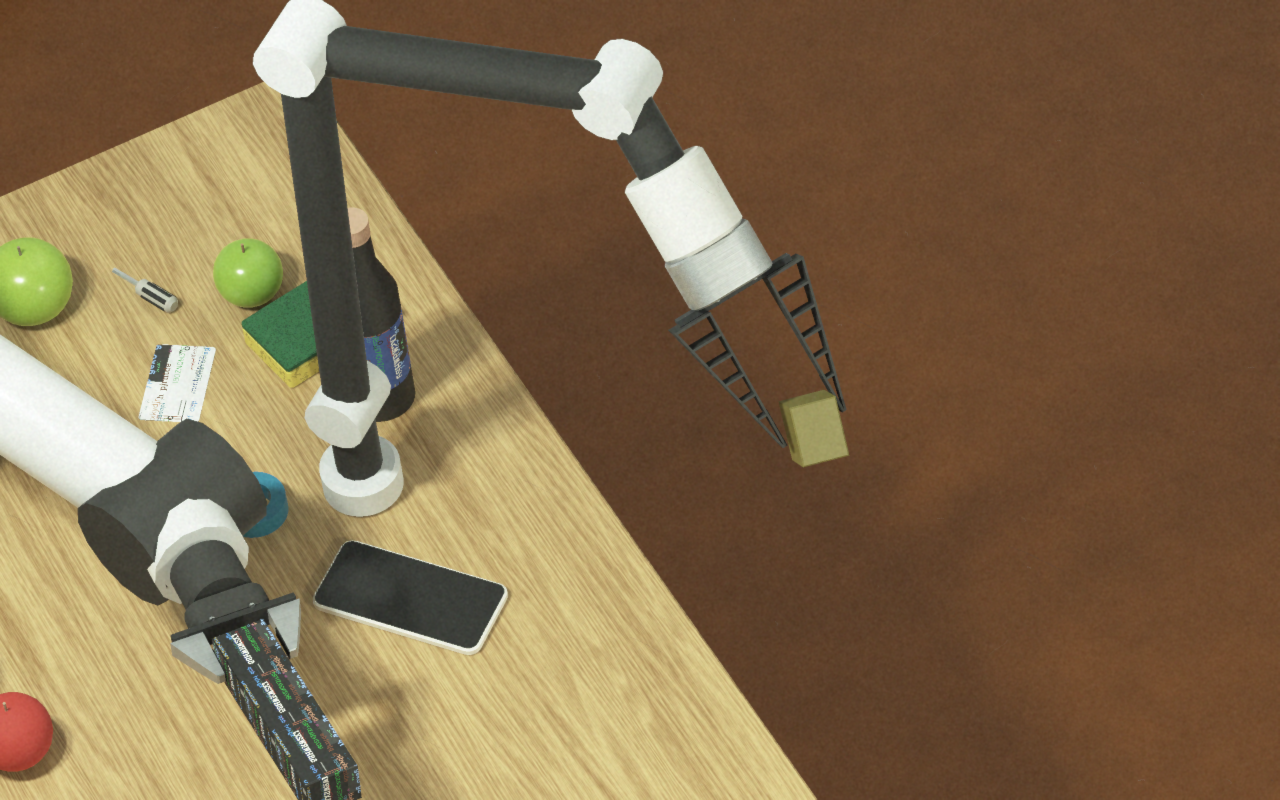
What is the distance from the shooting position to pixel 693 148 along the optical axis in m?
3.520

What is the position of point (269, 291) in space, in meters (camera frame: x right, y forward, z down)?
(-0.329, 4.008, -0.096)

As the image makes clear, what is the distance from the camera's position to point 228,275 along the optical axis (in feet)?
13.115

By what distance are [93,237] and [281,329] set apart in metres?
0.234

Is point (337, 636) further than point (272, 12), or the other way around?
point (272, 12)

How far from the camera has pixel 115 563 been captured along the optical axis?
3.707 m

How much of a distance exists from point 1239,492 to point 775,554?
19.55 inches

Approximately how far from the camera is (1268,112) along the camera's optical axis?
5131mm

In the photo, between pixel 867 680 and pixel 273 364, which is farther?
pixel 867 680

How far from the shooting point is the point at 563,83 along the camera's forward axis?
137.04 inches

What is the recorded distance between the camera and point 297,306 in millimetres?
3995

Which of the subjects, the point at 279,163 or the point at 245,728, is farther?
the point at 279,163

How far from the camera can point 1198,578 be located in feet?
15.498

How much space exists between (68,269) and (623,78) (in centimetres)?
74.0

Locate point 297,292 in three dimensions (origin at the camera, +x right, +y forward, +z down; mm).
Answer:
(-303, 4005, -95)

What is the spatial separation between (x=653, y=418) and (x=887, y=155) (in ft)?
1.494

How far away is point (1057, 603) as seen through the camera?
4.716m
